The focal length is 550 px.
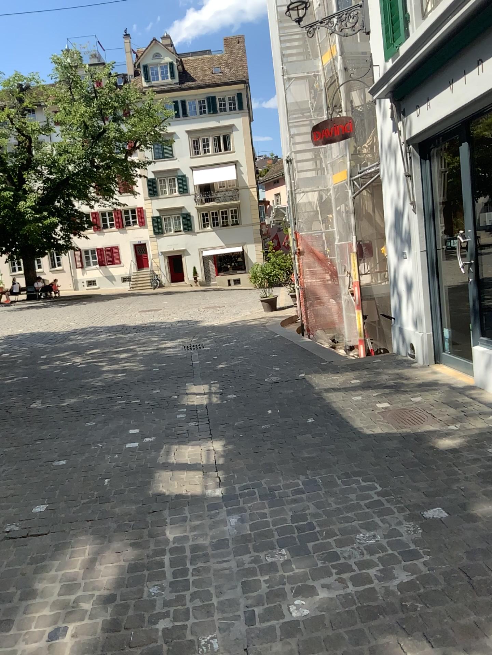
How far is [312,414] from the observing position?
16.0 feet

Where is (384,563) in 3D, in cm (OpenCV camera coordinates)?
(61, 106, 245)

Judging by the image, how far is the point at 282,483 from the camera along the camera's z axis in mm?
3469

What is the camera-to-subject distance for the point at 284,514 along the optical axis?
304 cm

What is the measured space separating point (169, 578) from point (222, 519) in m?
0.59

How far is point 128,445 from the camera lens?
14.9 feet

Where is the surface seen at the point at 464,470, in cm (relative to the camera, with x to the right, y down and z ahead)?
(129, 87, 328)

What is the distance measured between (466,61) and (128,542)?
4.39 metres

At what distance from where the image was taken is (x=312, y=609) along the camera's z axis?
221 centimetres

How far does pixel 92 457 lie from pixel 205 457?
0.92 meters

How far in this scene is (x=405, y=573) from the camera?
7.73ft

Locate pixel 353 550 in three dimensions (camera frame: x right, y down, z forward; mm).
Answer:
(501, 1057, 2586)

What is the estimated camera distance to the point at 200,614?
7.45 feet

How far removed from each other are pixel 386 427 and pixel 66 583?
8.49 feet

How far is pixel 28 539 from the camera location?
3.04m

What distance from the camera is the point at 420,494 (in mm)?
3062
